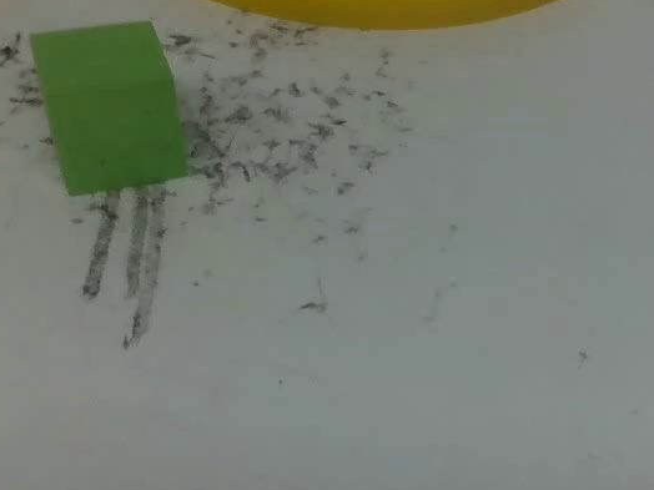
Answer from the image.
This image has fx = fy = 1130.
Q1. Camera distance of the spot at <645, 344>? Give it in centimeters. Digits only.
A1. 29

Q2. What's the camera depth reading for the spot at <427, 4>? Give it in centimeters. Digits only.
A2. 41

Q3. Of the spot at <418, 101> and the spot at <235, 480>, is the latter farther from the camera? Answer yes or no.
A3. no

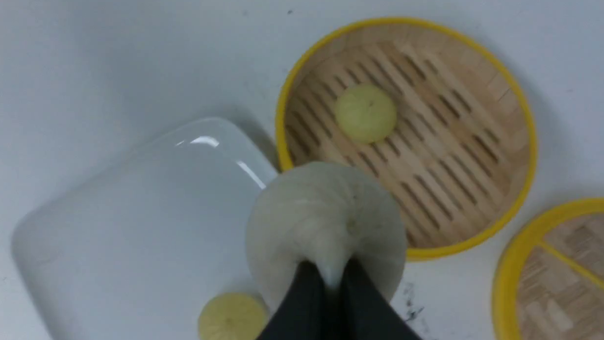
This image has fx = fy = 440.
Q4. Camera distance of the spot at <183, 72>? Give it in centimeters. Digits only.
A4. 46

Q5. What's the camera depth reading for the spot at <93, 149>? Give it in centimeters. Digits only.
A5. 43

Q6. Of the spot at <589, 268> and the spot at <345, 224>, is the latter farther from the camera? Answer yes or no.
A6. no

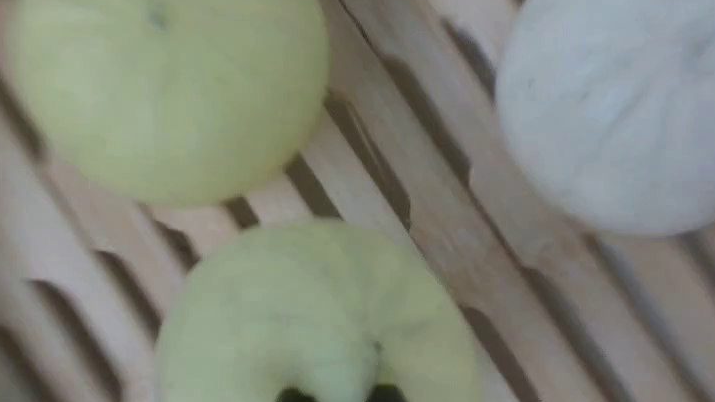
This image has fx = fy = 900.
Q7. Camera distance of the spot at <180, 99>? Give it in centimeters. Digits only.
A7. 15

Q8. What's the camera depth reading for the spot at <530, 208>? Give it in centimeters. Digits only.
A8. 18

Q9. Of the spot at <227, 25> and the spot at <376, 125>, is the latter farther from the camera? Answer yes or no.
A9. yes

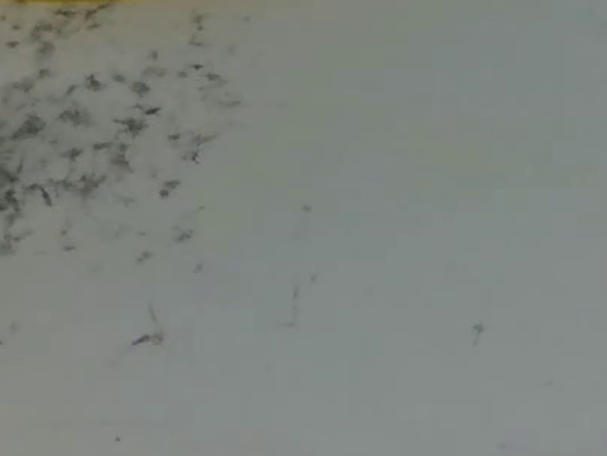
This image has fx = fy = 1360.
Q10. Camera distance of the spot at <330, 146>? Give it in centimeters. Digits only.
A10. 35

Q11. What's the camera depth reading for the spot at <179, 161>? Give it in centimeters. Digits only.
A11. 36

